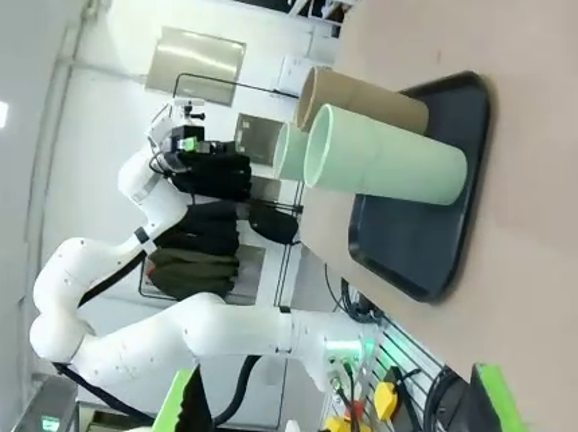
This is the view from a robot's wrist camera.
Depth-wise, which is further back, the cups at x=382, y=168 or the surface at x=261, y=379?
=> The surface at x=261, y=379 is farther.
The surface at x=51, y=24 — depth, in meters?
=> 3.515 meters.
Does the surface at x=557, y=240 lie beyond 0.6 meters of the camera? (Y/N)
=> N
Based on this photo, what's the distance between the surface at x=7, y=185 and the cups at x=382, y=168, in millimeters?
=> approx 3625 millimeters
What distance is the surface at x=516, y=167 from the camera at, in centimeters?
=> It's about 41.5 centimeters away.
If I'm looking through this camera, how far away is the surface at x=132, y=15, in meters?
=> Roughly 4.272 meters from the viewpoint.
